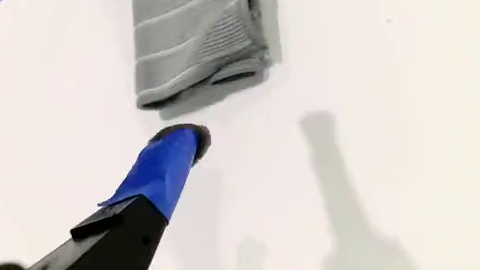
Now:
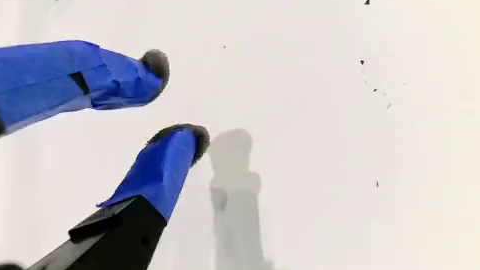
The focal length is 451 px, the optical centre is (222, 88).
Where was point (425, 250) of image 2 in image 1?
out of view
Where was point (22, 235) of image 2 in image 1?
[198, 193]
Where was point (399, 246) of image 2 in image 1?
out of view
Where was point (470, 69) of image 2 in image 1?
out of view
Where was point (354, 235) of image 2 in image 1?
out of view
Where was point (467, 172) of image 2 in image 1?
out of view
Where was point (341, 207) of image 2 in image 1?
out of view
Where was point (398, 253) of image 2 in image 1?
out of view
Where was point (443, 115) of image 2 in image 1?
out of view
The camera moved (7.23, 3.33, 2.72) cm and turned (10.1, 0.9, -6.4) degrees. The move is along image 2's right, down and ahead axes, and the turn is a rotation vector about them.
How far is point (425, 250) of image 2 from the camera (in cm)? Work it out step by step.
Same point in image 1: out of view, so can't triangulate
Depth by eye ≈ 10.6 cm
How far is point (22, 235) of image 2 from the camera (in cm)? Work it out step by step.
Same point in image 1: (198, 193)
Lens distortion: small
With the camera's turn undone = (198, 193) rotated by (-10.1, -0.9, 6.4) degrees = (172, 277)
Parallax in x = 172 − 22 = 150 px
Pixels from centre = 172 − 222 = -50 px
Depth = (focal length × move right − pixels from centre × move ahead) ÷ parallax = (451 × 7.23 − (-50) × 2.72) ÷ 150 = (3260.73 − (-136)) ÷ 150 = 3396.73 ÷ 150 = 22.6 cm
